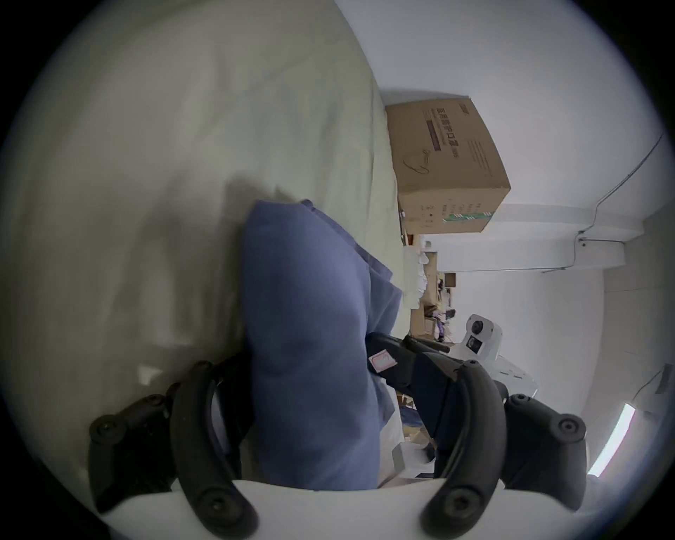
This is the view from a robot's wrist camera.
Between point <379, 201> and point <449, 165>, the more distant from the lens is point <449, 165>.
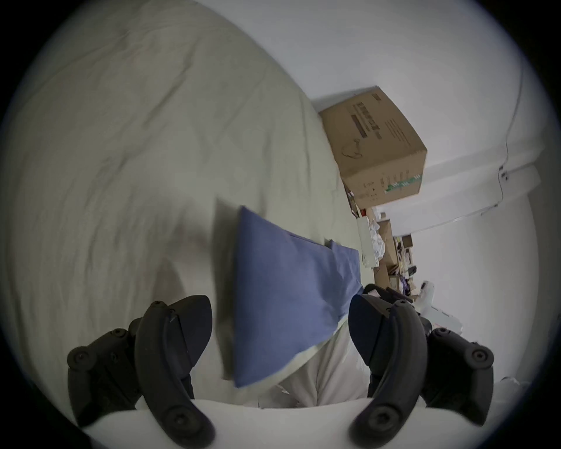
Between point <280, 221> and point <241, 202>, the more distant from the lens is point <280, 221>.
